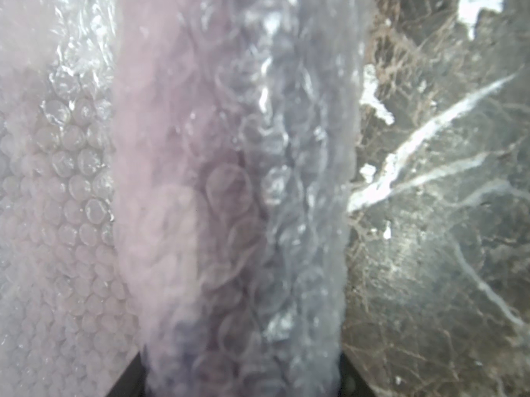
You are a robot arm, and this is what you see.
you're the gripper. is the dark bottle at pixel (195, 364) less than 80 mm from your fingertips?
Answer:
Yes
